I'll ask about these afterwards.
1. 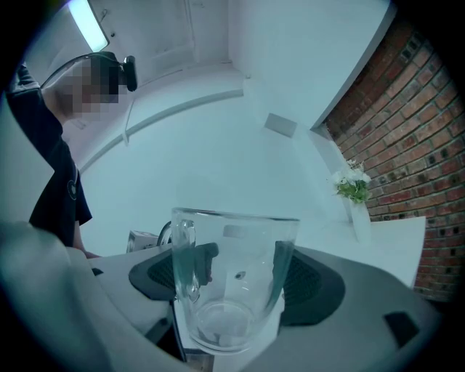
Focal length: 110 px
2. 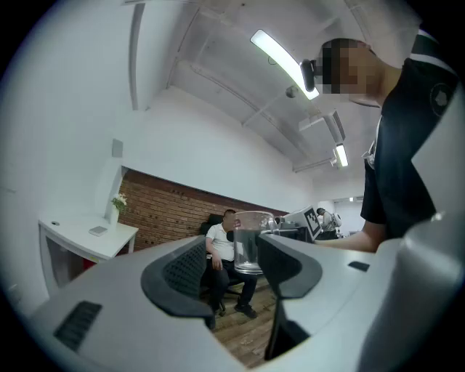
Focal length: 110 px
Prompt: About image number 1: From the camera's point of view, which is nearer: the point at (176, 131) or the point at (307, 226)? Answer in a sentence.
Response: The point at (176, 131) and the point at (307, 226) differ in depth, and the closer of them is the point at (307, 226).

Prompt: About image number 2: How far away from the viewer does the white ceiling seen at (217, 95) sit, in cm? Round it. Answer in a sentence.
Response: Measured from the camera, the white ceiling seen at (217, 95) is 166 cm away.

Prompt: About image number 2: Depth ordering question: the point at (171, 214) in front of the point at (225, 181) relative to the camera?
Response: yep

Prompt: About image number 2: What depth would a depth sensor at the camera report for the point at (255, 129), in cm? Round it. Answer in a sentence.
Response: Measured from the camera, the point at (255, 129) is 235 cm away.

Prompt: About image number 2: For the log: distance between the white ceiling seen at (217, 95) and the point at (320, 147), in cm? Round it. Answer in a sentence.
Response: The distance of the white ceiling seen at (217, 95) from the point at (320, 147) is about 239 cm.

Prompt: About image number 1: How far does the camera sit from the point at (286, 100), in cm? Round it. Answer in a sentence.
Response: Measured from the camera, the point at (286, 100) is 68 cm away.

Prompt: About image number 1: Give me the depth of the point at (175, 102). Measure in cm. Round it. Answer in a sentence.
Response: The distance between the lens and the point at (175, 102) is 82 cm.

